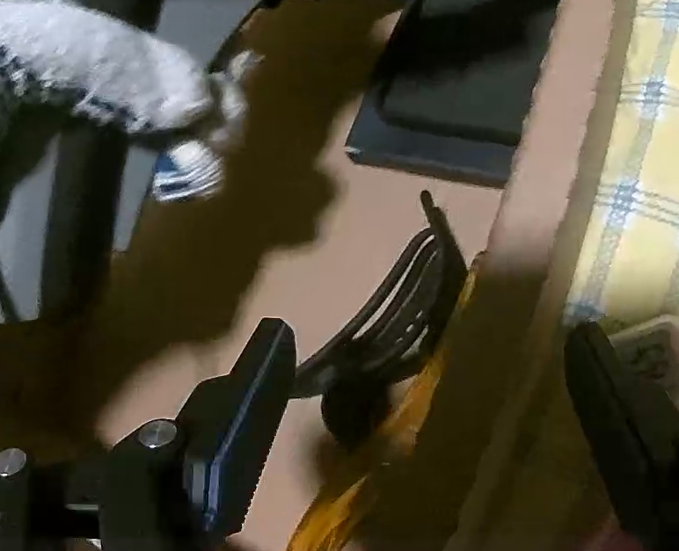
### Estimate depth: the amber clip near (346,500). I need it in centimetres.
roughly 15.3 cm

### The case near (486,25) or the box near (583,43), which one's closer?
the box

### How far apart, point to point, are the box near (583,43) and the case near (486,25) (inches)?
roughly 4.3 in

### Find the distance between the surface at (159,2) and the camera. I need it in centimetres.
roughly 12.5 cm

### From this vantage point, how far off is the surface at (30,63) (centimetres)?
roughly 10.2 cm

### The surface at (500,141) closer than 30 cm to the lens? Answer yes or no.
yes

